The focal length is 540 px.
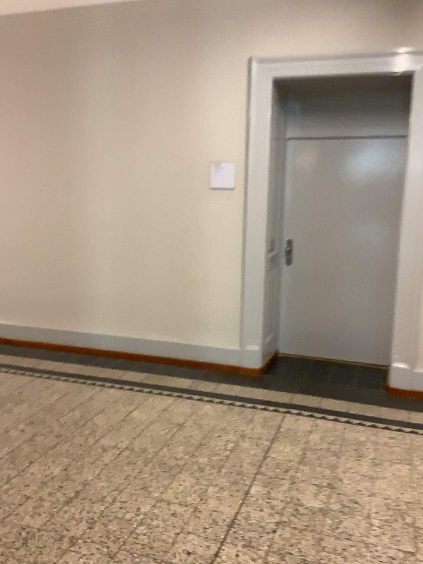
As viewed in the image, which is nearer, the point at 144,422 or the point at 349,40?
the point at 144,422

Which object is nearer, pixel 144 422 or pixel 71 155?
pixel 144 422

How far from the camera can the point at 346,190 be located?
4618mm

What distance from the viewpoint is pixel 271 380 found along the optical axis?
14.0 feet

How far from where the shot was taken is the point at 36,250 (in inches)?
197

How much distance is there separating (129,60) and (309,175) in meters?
1.81

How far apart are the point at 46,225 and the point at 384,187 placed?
3021mm

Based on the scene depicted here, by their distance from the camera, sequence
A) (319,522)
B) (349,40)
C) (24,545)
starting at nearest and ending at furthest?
(24,545), (319,522), (349,40)

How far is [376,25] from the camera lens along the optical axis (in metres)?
3.76

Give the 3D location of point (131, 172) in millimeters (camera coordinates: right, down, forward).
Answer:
(-683, -935, 4584)

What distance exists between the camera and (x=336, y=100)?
4.47 meters

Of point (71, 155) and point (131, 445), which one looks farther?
point (71, 155)

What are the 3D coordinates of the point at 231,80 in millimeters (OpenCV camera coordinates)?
(158, -1575, 4164)

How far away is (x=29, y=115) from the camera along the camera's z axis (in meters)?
4.81

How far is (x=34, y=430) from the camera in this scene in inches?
131

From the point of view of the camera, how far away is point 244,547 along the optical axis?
7.56 feet

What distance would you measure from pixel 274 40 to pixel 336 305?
2.28 m

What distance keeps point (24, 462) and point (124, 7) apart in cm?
356

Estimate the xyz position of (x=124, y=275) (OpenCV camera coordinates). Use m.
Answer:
(-0.77, -0.06, 4.76)

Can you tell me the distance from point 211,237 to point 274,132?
0.97 m

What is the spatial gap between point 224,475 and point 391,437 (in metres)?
1.13

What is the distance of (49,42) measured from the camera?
464 centimetres

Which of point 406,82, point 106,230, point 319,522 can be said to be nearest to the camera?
point 319,522
